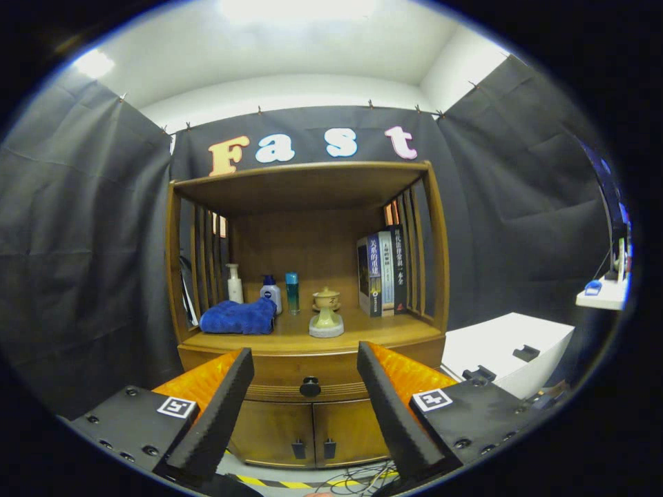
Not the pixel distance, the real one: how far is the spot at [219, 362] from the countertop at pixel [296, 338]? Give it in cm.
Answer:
roughly 37.0 centimeters
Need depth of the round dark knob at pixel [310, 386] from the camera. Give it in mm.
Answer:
roughly 355 millimeters
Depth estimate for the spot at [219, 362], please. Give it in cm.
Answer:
roughly 11.2 centimeters
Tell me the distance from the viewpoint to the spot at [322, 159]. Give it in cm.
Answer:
roughly 133.3 centimeters
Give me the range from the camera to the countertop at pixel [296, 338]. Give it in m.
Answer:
roughly 0.453 meters
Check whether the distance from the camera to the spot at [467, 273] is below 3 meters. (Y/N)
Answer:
Y
